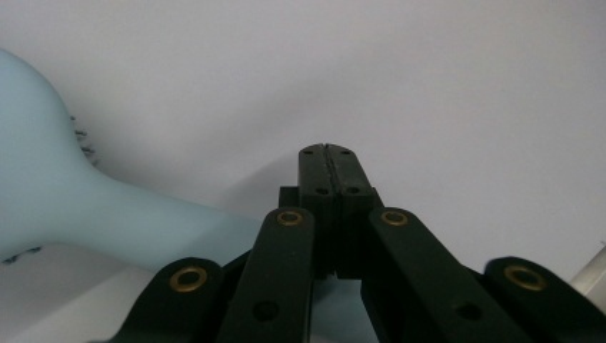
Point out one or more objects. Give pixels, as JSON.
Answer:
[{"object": "pale blue plastic hairbrush", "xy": [65, 207]}]

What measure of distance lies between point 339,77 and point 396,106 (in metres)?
0.03

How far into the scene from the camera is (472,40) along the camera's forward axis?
0.16 metres

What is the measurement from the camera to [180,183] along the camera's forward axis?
0.12 meters

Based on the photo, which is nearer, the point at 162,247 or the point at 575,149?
the point at 162,247

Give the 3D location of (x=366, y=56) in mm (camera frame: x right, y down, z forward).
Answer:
(30, -55, 148)

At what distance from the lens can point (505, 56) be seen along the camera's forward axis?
0.521ft

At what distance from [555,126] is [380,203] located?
4.87 inches

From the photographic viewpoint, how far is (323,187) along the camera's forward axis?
0.270ft

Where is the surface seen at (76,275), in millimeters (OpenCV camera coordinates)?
(-78, 36, 106)

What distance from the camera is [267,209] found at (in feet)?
0.40

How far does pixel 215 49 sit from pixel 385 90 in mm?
80

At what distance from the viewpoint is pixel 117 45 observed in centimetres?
13.4

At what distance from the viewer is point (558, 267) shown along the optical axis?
0.422 feet

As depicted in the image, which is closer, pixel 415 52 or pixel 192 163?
pixel 192 163

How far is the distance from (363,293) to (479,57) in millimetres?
138

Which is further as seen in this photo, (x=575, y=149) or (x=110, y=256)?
(x=575, y=149)

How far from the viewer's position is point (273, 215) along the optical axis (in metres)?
0.07
